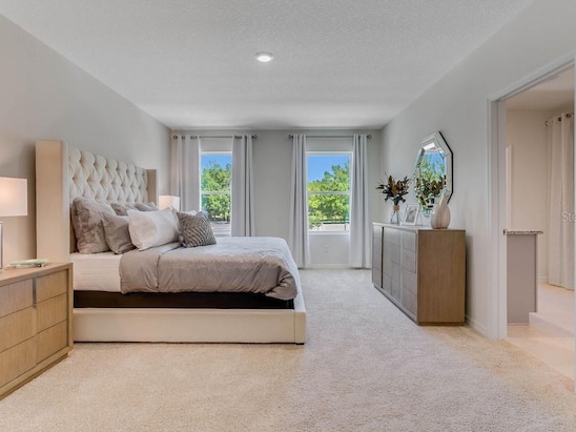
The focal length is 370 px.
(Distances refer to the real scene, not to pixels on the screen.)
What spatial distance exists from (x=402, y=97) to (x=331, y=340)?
129 inches

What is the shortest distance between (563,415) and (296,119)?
4.89 m

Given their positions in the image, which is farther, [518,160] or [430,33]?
[518,160]

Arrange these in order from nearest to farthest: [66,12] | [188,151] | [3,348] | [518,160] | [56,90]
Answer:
1. [3,348]
2. [66,12]
3. [56,90]
4. [518,160]
5. [188,151]

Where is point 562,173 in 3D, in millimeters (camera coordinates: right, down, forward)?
(3765, -576, 5091)

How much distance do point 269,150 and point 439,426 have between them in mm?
5423

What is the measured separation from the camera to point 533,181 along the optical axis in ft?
18.0

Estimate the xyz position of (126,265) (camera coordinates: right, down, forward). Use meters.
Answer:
(-1.27, 0.39, 2.88)

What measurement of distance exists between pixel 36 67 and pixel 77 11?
76 centimetres

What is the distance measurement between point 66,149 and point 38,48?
894mm

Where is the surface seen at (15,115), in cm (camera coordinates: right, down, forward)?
(-210, -78, 281)

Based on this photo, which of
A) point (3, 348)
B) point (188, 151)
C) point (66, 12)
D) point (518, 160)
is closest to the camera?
point (3, 348)

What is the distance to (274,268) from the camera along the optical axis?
2897 mm

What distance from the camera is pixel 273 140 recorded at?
6.67 meters

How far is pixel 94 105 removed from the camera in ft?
13.0

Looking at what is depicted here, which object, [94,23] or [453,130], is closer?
[94,23]

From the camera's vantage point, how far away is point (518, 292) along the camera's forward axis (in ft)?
11.8

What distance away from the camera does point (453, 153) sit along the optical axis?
3.78m

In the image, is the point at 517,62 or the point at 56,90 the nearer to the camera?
the point at 517,62

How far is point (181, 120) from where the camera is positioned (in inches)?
233

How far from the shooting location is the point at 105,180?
155 inches

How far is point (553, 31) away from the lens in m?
2.37

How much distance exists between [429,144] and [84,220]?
3739 millimetres
